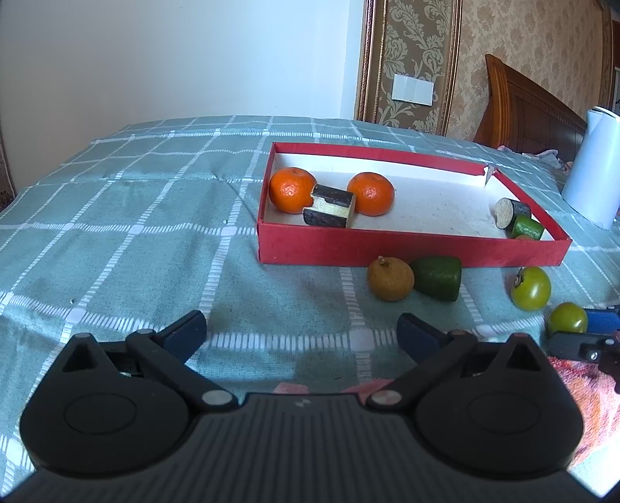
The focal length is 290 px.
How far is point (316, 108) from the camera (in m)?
0.864
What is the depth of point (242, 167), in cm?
35.0
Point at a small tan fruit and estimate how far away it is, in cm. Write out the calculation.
Pixel: (390, 276)
Endpoints: (366, 277), (414, 280)
Span in the image = √((414 − 366)² + (280 − 277)²) = 48 px
True span ≈ 3.1 cm
Distance from the camera = focal length × true span / span in the image = 290 × 3.1 / 48 = 18.7 cm
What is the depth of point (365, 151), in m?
0.341
